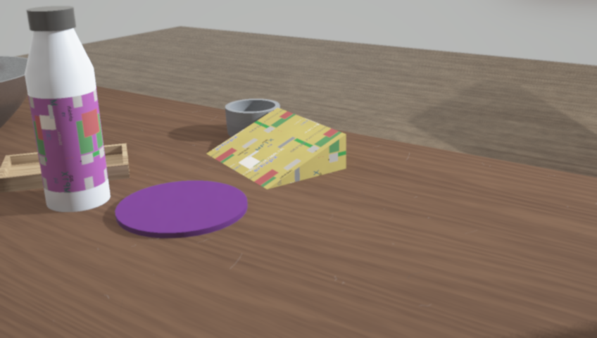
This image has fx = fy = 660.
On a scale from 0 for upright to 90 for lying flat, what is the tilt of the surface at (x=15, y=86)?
Approximately 22°
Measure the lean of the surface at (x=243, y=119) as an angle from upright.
Approximately 1°
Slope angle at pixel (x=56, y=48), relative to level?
Approximately 71°
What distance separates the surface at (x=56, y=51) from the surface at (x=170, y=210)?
Approximately 13 cm
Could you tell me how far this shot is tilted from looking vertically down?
Approximately 70°
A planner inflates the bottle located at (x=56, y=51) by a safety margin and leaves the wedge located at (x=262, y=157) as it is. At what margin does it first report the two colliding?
Approximately 10 cm
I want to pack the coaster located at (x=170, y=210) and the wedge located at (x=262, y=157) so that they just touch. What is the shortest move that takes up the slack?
Approximately 2 cm
